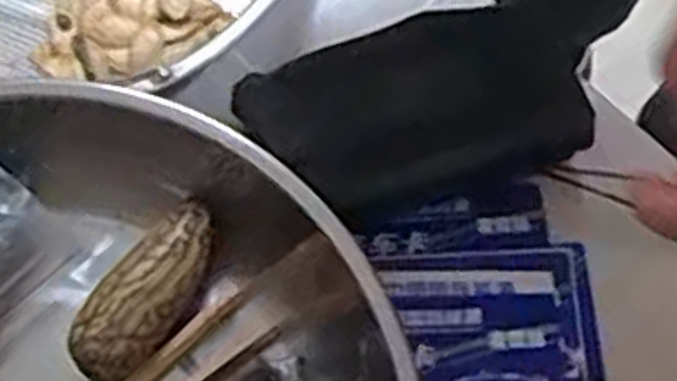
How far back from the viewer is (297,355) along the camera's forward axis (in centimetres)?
38.2

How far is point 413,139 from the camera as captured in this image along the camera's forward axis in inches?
14.90

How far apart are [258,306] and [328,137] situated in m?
0.068

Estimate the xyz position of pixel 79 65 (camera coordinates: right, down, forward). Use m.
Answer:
(-0.101, -0.049, 0.410)

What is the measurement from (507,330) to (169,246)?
0.124 m

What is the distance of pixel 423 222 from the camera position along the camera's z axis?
1.305ft

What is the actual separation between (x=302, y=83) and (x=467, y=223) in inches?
3.22

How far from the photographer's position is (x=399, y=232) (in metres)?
0.396

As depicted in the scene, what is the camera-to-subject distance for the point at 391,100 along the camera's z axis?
382mm

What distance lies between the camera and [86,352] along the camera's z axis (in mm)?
349

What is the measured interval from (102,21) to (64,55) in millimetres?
21

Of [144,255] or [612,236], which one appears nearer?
[144,255]

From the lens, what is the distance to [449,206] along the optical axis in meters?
0.401

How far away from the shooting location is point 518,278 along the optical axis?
386mm

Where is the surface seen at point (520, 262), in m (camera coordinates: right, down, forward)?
(0.067, 0.027, 0.391)

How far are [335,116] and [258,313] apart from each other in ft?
0.254

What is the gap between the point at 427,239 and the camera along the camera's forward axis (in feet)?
1.295

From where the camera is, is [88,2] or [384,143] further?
[88,2]

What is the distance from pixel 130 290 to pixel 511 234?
0.143 m

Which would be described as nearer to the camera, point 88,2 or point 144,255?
point 144,255

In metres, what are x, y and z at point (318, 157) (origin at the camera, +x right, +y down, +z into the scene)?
(-0.007, -0.012, 0.376)
